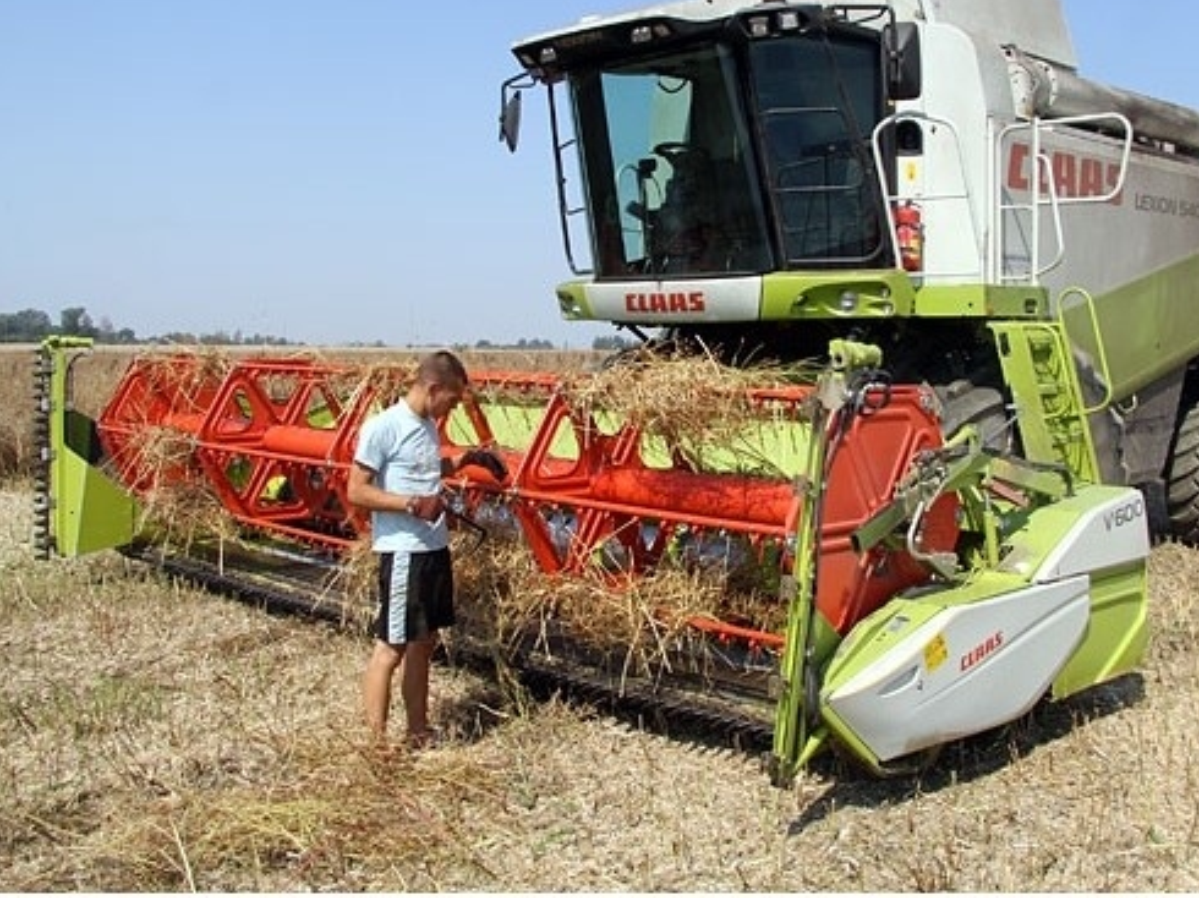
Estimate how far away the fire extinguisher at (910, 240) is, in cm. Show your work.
Opposite edges: (905, 199), (915, 272)
Actual size ≈ 29.6 cm
Size in pixels = √((915 − 905)² + (272 − 199)²) = 74 px
Focal length ≈ 1340 px
Distance from the camera = focal length × actual size / size in pixels = 1340 × 29.6 / 74 = 536.0 cm
